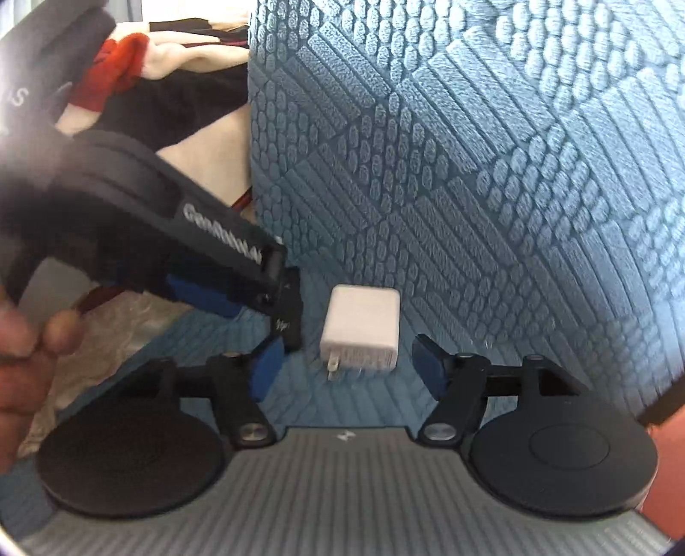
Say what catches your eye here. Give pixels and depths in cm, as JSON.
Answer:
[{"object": "white adapter", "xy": [360, 329], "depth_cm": 12.6}]

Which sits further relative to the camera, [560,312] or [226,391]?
[560,312]

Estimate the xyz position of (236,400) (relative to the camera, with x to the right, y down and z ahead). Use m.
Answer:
(-0.026, 0.032, 0.066)

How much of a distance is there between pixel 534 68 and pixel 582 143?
3.9 centimetres

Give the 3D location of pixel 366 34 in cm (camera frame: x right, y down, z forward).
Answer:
(1.0, -12.0, 13.5)

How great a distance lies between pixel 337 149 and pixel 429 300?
0.111 meters

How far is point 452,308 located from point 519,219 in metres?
0.074

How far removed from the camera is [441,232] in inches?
6.81

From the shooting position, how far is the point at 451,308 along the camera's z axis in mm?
193

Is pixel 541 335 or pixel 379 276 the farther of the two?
pixel 379 276

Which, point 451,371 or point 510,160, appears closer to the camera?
point 451,371

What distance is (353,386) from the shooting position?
0.592 ft

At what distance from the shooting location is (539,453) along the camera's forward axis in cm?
4.4

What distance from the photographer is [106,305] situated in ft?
0.507

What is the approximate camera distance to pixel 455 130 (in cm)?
14.0

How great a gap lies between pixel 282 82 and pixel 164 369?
6.90 inches

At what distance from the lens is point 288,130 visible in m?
0.190

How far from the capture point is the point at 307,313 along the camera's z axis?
21.7cm
